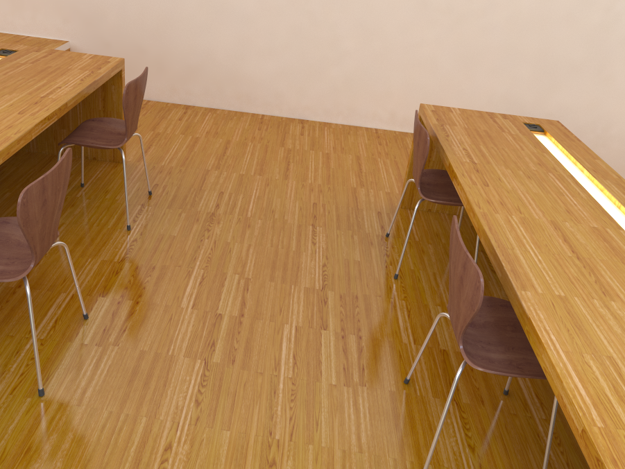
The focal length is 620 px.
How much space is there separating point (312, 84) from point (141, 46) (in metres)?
1.30

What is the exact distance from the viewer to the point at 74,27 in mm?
4495

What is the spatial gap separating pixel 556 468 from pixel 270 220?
179 centimetres

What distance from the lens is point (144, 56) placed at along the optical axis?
4.59m

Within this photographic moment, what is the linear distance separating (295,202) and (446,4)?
6.73 ft

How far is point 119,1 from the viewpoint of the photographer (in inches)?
173

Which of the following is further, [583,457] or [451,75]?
[451,75]

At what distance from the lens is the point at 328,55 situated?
4567 mm

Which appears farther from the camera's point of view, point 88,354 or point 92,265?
point 92,265

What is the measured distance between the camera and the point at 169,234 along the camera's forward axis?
2.93 meters

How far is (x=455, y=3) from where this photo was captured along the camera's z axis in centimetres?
439

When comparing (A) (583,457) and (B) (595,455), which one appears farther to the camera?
(A) (583,457)

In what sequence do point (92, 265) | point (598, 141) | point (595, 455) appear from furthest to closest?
point (598, 141), point (92, 265), point (595, 455)

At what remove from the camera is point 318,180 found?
374 cm

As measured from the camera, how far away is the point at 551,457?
6.48 ft

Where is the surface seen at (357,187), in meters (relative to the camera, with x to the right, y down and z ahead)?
(0.27, -0.28, 3.72)

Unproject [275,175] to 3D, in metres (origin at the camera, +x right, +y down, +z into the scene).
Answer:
(-0.23, -0.36, 3.73)

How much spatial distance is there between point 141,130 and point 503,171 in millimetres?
2565

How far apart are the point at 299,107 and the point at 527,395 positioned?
10.2 feet

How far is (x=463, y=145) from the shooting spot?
9.00 feet

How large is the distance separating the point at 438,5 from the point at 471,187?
8.43 ft

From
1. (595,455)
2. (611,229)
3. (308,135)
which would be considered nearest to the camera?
(595,455)

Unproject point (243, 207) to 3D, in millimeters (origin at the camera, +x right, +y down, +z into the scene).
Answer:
(-368, -147, 3292)
